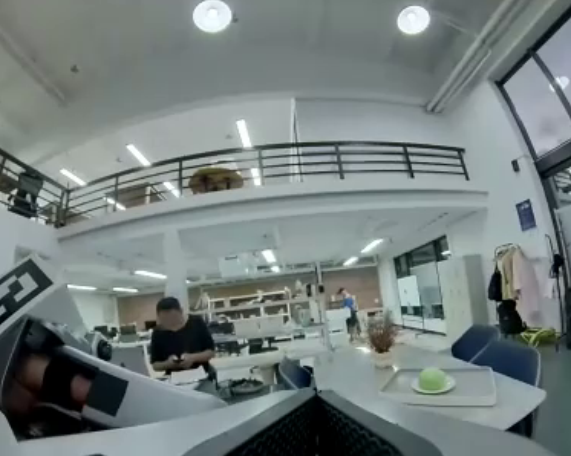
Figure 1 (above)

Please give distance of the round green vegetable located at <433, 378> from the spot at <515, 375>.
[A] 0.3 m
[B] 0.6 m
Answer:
A
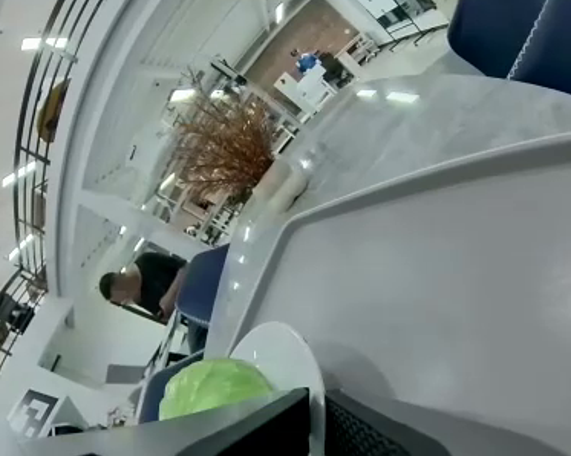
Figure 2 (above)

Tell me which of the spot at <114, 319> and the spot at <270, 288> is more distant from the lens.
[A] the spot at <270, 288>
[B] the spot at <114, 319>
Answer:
B
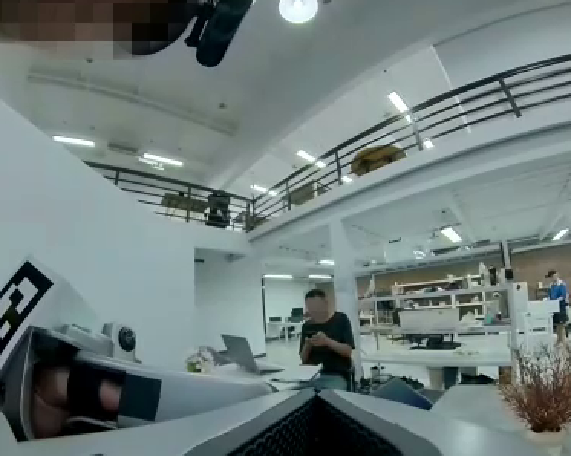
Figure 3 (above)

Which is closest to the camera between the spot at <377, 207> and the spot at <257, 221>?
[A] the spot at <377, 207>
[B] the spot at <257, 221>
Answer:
A
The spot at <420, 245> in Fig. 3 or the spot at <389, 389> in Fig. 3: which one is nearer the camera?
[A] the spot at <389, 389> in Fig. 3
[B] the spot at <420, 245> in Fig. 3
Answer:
A
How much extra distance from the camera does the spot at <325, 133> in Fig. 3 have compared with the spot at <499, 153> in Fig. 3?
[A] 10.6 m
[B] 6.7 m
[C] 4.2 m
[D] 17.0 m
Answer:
C
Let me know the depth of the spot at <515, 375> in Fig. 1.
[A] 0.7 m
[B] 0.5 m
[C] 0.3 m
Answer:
B
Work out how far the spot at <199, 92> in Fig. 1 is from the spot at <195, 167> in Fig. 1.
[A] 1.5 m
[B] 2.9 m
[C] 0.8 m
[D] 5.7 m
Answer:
A
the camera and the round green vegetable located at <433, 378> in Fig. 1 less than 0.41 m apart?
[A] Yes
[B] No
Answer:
B
